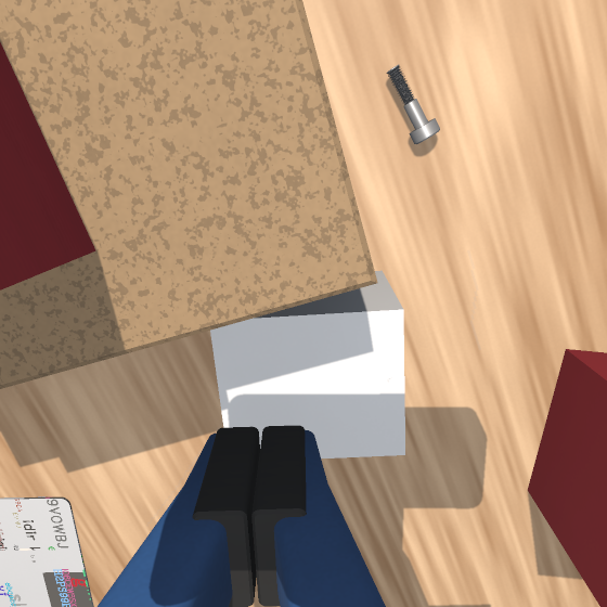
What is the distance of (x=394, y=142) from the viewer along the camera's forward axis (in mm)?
133

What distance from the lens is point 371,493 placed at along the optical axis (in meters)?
0.167

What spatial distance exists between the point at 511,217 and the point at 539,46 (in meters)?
0.045

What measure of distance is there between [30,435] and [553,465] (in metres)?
0.174

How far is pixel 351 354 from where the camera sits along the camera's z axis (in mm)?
110

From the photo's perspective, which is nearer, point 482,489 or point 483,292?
point 483,292

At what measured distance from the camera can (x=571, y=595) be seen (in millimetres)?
178

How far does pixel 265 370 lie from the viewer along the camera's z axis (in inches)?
4.42

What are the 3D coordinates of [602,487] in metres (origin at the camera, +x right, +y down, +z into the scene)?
(0.079, 0.049, 0.126)

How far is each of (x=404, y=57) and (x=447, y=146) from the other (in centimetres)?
2.6

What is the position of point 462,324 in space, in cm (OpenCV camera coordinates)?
(5.0, 0.7, 14.8)

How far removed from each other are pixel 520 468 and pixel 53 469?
0.163 metres

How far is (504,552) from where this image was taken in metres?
0.173

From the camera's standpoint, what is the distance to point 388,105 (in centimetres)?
13.0

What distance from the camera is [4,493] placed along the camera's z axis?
0.566 feet

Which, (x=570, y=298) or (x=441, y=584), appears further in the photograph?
(x=441, y=584)

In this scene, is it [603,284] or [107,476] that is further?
[107,476]
